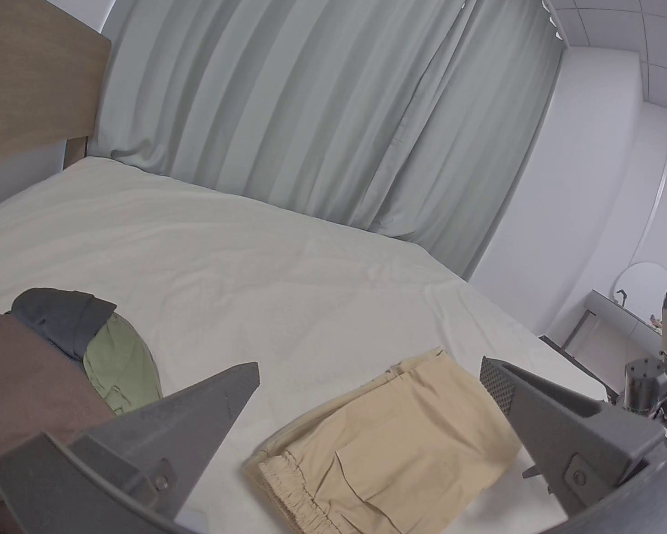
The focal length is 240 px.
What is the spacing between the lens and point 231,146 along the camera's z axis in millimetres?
930

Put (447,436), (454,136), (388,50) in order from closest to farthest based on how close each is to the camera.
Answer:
(447,436) → (388,50) → (454,136)

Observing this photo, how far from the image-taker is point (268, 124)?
956 mm

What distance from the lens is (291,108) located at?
0.933 metres

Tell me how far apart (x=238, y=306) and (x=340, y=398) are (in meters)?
0.241

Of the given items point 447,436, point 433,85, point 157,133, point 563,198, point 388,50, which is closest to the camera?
point 447,436

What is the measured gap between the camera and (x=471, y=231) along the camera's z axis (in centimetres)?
177.3

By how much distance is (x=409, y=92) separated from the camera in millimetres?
1045

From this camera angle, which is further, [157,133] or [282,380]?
[157,133]

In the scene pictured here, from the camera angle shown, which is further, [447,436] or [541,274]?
[541,274]

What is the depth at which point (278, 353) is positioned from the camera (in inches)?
14.46

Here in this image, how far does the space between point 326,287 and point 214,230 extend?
14.11 inches

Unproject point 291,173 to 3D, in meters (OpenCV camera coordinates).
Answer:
(-0.210, -0.451, 1.104)

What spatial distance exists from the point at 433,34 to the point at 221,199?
1408mm

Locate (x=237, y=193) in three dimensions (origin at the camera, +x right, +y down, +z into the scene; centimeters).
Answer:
(-46.3, -34.0, 107.5)

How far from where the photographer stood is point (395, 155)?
1201 millimetres

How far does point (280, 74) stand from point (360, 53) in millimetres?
399

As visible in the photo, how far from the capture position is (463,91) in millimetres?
1086

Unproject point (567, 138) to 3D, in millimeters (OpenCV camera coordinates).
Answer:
(2032, -1103, 1282)

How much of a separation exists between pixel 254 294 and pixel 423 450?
40.2 cm

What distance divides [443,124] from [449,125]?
49 mm

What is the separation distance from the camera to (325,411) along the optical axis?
0.283 m
